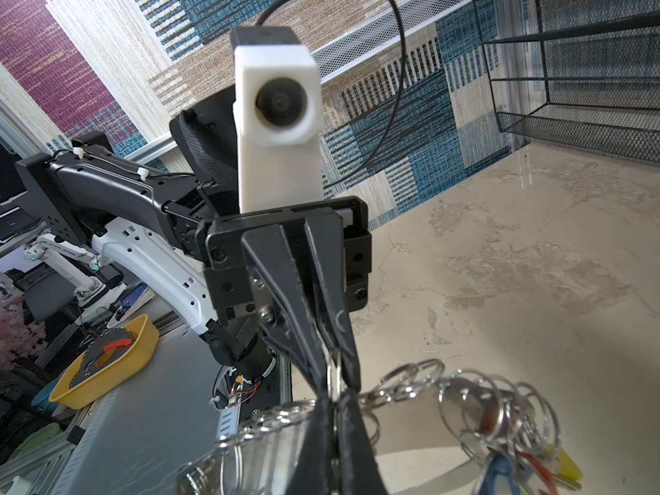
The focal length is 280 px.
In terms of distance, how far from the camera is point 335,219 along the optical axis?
0.149m

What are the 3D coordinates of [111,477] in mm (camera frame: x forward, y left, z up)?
(504, 385, -379)

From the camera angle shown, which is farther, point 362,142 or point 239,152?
point 362,142

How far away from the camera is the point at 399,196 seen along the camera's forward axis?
77.0 cm

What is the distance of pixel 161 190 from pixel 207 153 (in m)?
0.119

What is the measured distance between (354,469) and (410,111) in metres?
0.736

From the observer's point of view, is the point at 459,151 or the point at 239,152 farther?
the point at 459,151

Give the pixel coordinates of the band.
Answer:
(498, 476)

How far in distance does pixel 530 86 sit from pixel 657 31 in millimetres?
233

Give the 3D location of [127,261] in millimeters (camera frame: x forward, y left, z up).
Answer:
(395, 282, -18)

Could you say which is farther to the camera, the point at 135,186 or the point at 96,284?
the point at 96,284

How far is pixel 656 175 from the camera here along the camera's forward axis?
44.5cm

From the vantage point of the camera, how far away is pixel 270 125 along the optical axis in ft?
0.395

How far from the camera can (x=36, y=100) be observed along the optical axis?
1.830 ft

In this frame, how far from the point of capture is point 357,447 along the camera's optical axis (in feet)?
0.221

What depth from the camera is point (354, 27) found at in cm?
57.8

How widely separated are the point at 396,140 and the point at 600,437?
61.8 cm

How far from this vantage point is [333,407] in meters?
0.082
